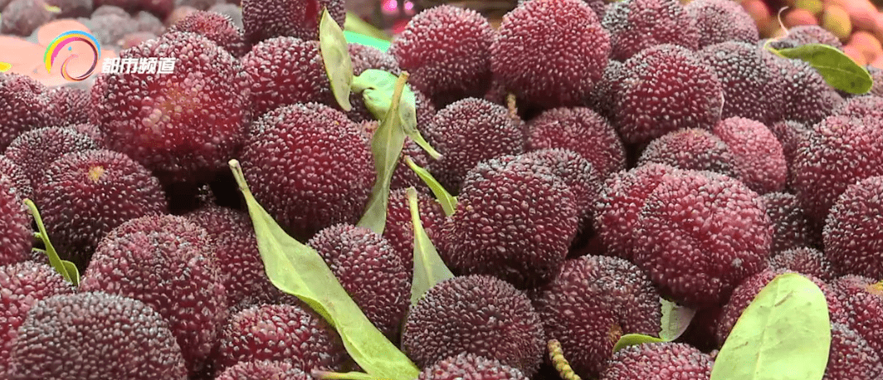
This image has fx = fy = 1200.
A gripper closing on the purple-red fruit @ [177, 108] needs an opening of about 3.2 cm.
In camera coordinates, the purple-red fruit @ [177, 108] has a depth of 25.0 cm.
